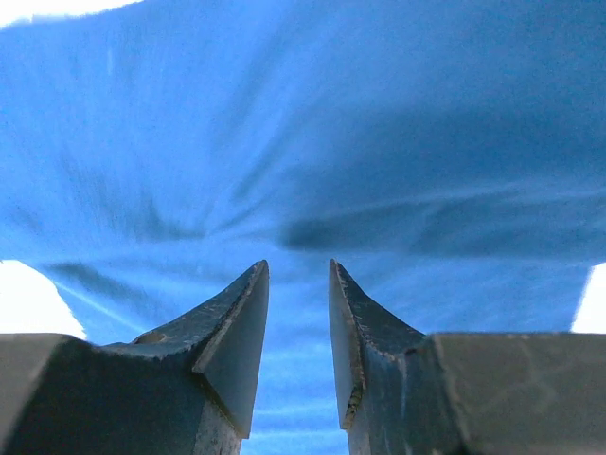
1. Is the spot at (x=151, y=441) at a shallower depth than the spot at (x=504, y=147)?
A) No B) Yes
B) Yes
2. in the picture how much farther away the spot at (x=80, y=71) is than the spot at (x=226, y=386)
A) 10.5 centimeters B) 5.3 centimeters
B) 5.3 centimeters
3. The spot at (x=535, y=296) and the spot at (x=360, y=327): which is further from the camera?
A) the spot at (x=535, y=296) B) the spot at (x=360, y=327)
A) the spot at (x=535, y=296)
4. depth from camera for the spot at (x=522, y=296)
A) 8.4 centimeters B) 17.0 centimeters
B) 17.0 centimeters
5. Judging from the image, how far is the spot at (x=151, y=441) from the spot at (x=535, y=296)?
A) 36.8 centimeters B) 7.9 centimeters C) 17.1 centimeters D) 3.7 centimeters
C) 17.1 centimeters
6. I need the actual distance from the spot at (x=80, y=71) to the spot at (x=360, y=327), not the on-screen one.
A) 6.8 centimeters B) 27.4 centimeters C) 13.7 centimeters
C) 13.7 centimeters
